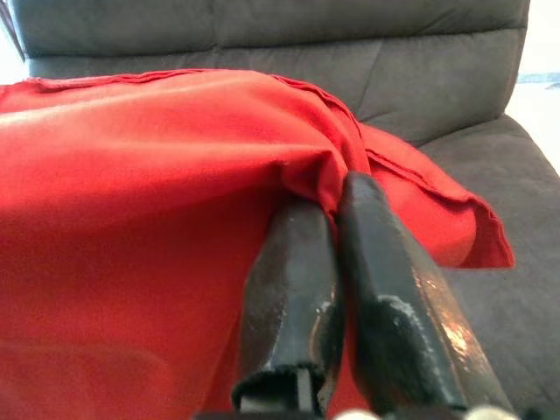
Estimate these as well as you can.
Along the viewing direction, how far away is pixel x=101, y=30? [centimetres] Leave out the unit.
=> 92.4
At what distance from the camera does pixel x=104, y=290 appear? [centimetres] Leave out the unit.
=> 8.5
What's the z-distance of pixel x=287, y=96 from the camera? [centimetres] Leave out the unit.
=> 9.5
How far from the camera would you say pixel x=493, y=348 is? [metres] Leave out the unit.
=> 0.350
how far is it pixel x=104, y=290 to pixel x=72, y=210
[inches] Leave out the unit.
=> 0.9
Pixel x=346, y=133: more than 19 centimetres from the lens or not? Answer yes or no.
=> No
